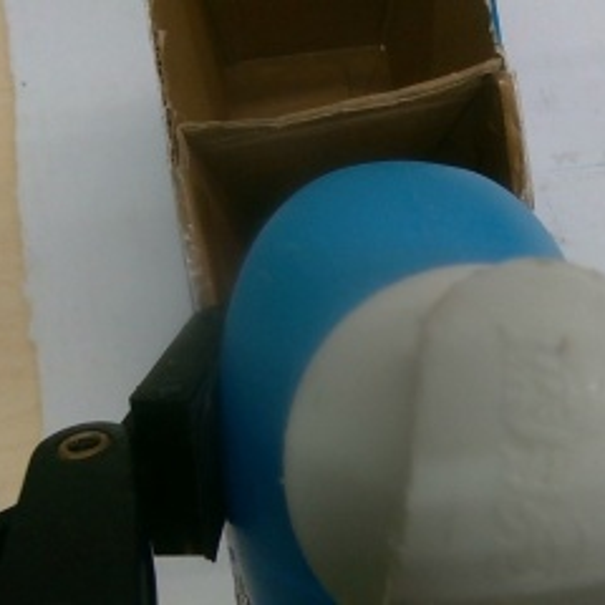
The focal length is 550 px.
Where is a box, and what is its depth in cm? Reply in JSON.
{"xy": [326, 84], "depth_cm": 31.7}
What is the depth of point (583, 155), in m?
0.32
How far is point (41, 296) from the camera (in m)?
0.32
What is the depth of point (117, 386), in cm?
31.5
